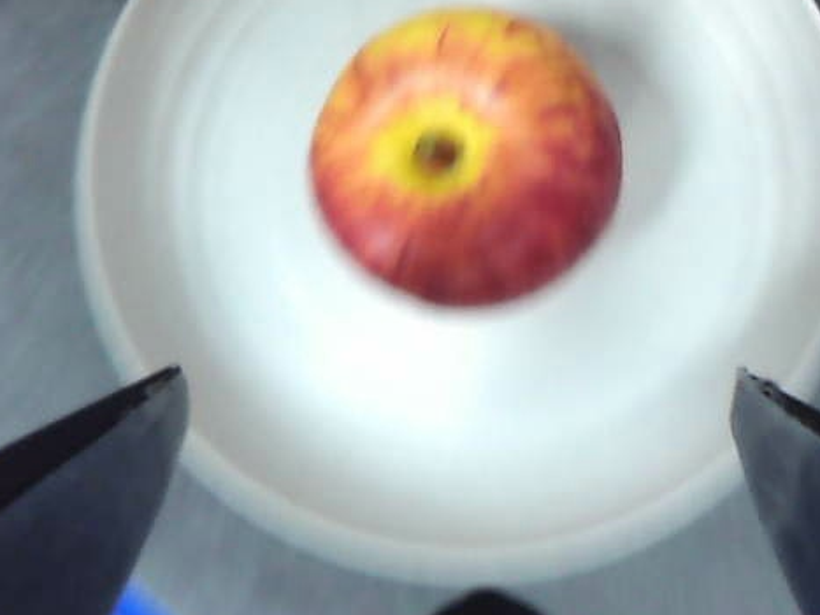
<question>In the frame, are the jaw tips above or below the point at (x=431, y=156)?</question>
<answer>Below</answer>
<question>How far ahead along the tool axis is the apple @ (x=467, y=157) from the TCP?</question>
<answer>~4.3 centimeters</answer>
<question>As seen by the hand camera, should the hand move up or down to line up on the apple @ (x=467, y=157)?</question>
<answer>Up</answer>
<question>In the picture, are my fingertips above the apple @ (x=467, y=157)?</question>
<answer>No</answer>
